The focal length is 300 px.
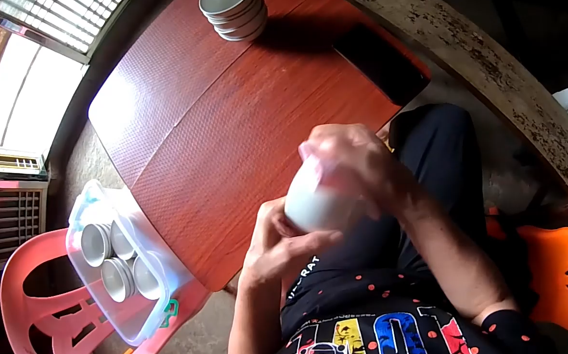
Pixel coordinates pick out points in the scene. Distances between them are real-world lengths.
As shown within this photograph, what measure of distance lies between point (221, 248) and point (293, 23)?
17.55 inches

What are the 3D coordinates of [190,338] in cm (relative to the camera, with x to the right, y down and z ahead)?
(-46.1, 69.9, 114.8)

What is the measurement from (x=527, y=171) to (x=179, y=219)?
3.849 feet

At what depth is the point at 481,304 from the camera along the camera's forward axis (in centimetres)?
27.6

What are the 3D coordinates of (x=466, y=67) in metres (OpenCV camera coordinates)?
(0.336, -0.227, 0.467)

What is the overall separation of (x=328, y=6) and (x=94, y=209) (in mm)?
682

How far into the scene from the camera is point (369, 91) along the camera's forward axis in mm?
484

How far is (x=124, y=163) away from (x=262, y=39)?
0.398 meters

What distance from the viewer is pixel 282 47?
52.8 cm

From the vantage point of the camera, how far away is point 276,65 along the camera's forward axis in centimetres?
52.8

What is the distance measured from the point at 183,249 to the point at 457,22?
0.720 meters

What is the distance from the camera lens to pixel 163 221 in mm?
575

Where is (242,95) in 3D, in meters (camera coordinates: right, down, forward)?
(-0.082, -0.153, 0.543)

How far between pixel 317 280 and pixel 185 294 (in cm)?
33.1

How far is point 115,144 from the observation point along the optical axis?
2.046 ft

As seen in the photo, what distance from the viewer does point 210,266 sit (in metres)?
0.536

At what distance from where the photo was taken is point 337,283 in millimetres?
455

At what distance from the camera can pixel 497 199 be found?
0.910m
